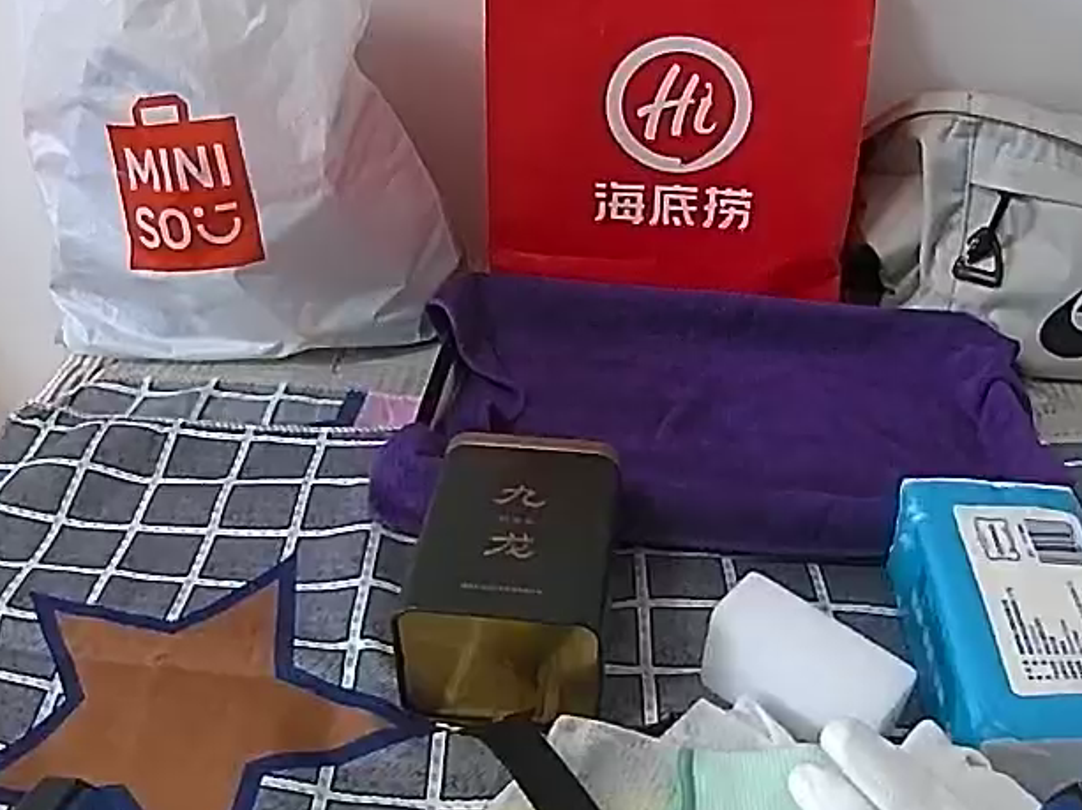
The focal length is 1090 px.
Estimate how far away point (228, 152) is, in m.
0.54
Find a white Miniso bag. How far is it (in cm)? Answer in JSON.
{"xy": [212, 99], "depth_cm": 51.9}
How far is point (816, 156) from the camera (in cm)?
62.8
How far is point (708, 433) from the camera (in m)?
0.61
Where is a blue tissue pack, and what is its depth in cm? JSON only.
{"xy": [1031, 632], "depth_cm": 40.5}
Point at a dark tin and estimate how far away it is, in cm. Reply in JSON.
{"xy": [509, 579], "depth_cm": 41.3}
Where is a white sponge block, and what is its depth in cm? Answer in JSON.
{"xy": [802, 667], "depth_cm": 40.3}
